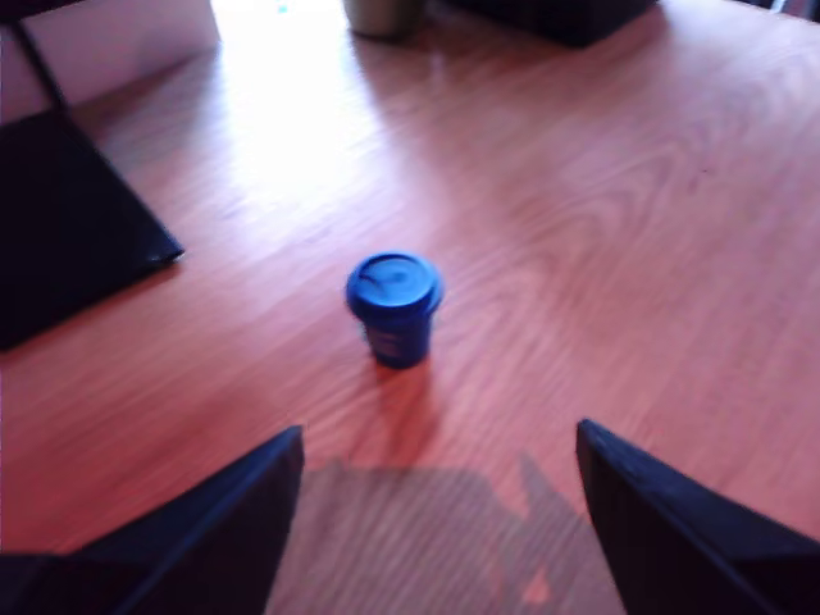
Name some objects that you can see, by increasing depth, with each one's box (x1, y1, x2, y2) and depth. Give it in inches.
1. blue cup with lid: [346, 251, 443, 369], 8.1 in
2. black flat base: [0, 111, 183, 350], 11.3 in

